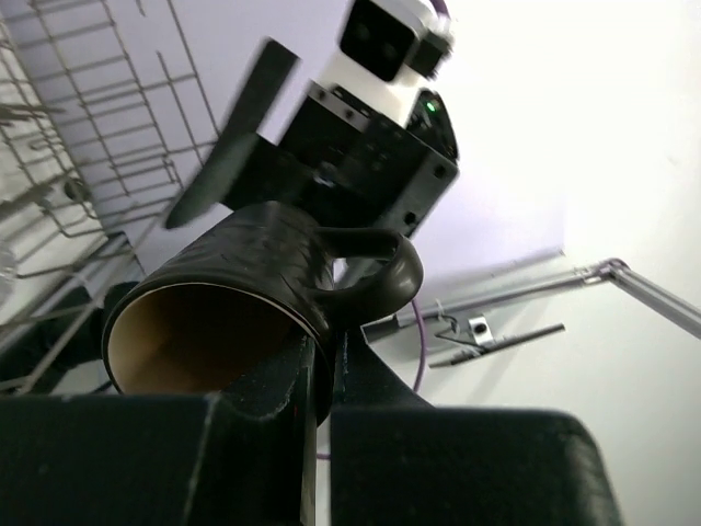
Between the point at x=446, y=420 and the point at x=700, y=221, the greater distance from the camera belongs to the point at x=700, y=221.
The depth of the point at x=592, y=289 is 1002mm.
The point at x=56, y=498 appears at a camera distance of 30mm.
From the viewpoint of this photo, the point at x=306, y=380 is 87mm away.
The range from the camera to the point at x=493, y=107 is 777mm.
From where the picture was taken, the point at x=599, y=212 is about 913mm away.
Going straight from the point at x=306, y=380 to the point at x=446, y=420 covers 58mm.
